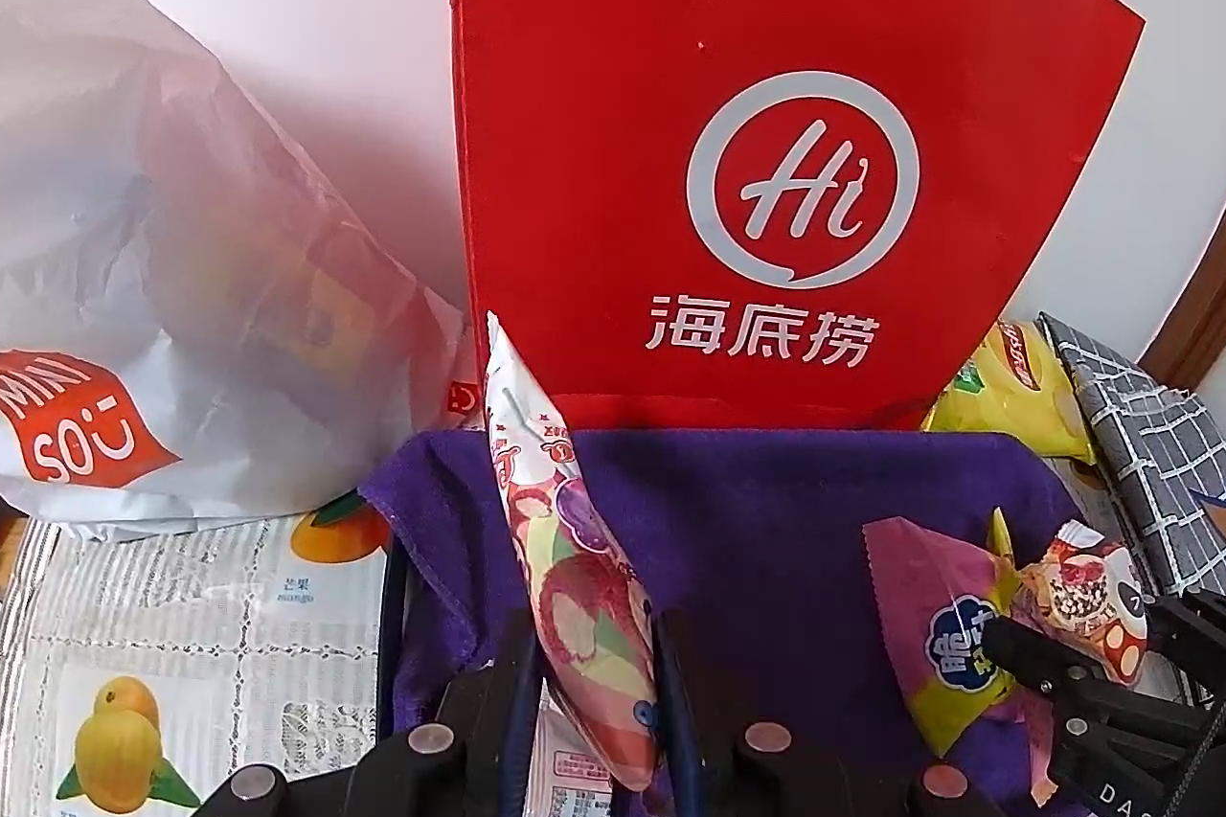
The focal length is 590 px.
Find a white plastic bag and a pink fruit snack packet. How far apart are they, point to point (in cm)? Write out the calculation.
White plastic bag: pixel (118, 288), depth ≈ 11.7 cm
Pink fruit snack packet: pixel (586, 596), depth ≈ 10.3 cm
Difference in the image plane ≈ 15.0 cm
Depth difference = 11.7 − 10.3 = 1.4 cm
Total distance = √(difference in the image plane² + depth difference²) = √(15.0² + 1.4²) = 15.1 cm
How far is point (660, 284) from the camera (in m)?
0.200
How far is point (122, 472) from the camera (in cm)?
17.5
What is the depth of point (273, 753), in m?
0.187
